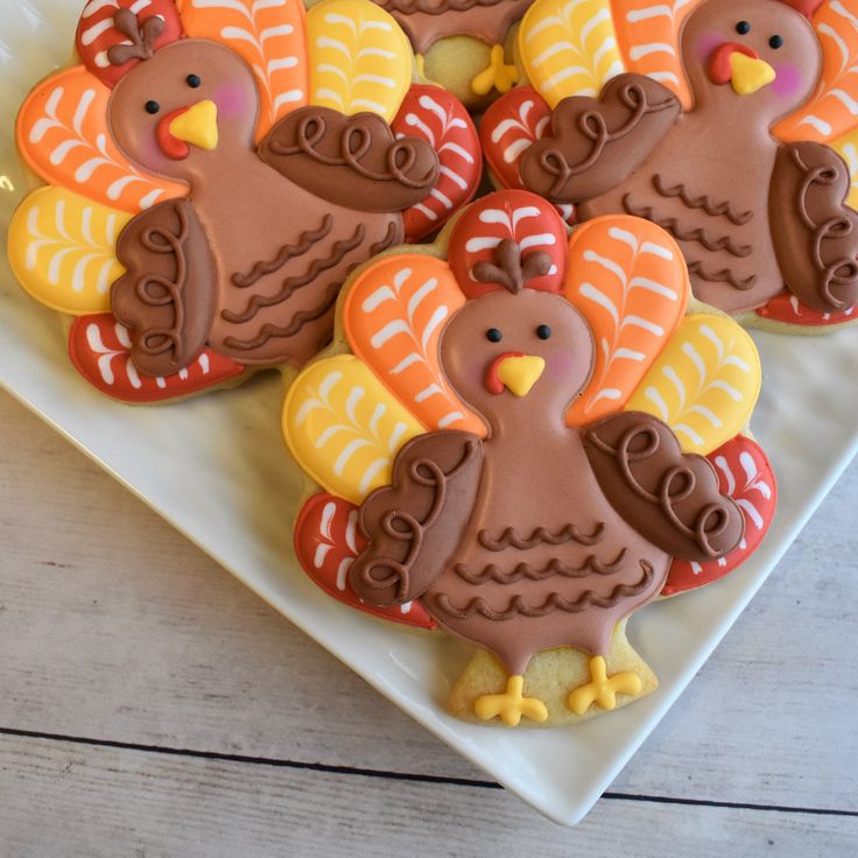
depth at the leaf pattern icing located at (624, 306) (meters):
0.26
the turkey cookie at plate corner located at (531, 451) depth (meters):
0.26
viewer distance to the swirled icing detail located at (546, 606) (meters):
0.26
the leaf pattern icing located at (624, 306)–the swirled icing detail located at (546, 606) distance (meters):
0.06
